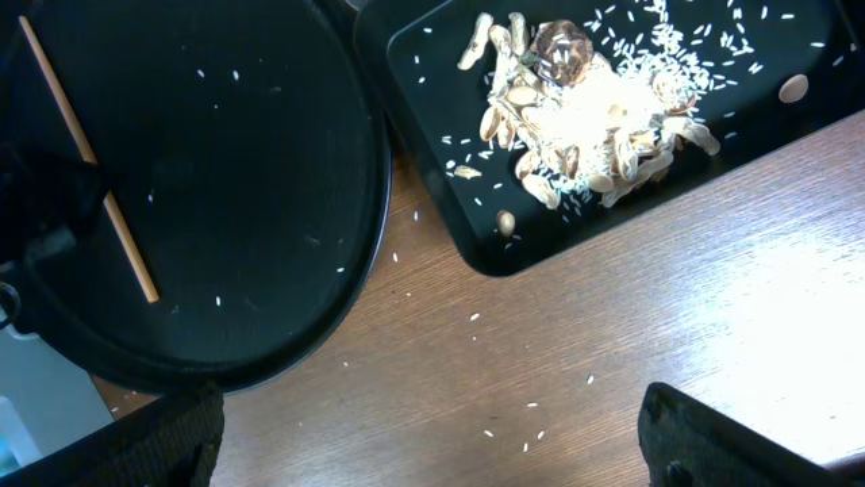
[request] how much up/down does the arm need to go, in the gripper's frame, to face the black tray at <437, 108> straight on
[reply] 3.0 centimeters up
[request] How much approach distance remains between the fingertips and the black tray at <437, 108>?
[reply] approx. 23.9 centimeters
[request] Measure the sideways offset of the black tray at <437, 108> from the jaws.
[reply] 0.4 centimeters to the right
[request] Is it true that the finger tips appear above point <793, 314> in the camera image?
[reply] no
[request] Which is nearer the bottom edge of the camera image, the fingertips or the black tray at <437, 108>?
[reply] the fingertips
